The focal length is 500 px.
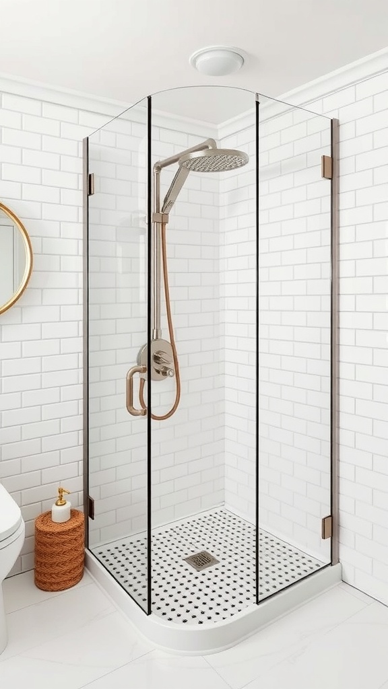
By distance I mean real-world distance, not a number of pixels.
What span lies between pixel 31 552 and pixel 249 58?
2.45 meters

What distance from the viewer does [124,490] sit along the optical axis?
7.21 feet

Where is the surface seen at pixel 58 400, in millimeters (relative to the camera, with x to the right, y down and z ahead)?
(-672, 275, 2486)

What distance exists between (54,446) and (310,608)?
139 centimetres

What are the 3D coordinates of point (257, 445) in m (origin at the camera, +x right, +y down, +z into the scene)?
(0.26, 0.41, 2.02)

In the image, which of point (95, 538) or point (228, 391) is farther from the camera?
point (95, 538)

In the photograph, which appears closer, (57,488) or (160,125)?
(160,125)

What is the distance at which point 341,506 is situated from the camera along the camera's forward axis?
2346 millimetres

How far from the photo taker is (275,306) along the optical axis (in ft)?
6.66

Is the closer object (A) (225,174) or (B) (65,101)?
(A) (225,174)

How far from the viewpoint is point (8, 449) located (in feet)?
7.77

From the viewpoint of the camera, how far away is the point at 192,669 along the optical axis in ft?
5.95

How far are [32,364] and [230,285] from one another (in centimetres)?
107

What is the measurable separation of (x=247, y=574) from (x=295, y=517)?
318mm

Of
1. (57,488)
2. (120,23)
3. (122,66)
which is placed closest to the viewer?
(120,23)

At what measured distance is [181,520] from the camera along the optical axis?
2.11m

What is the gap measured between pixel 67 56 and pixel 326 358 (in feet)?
5.53

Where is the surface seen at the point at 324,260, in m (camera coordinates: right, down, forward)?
(0.58, -0.38, 2.25)

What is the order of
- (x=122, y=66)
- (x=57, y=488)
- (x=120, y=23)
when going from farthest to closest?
(x=57, y=488) > (x=122, y=66) > (x=120, y=23)

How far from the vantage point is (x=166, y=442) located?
198cm

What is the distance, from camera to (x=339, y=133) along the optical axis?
2260mm

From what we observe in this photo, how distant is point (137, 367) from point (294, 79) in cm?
148

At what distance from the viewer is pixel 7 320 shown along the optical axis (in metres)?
2.32
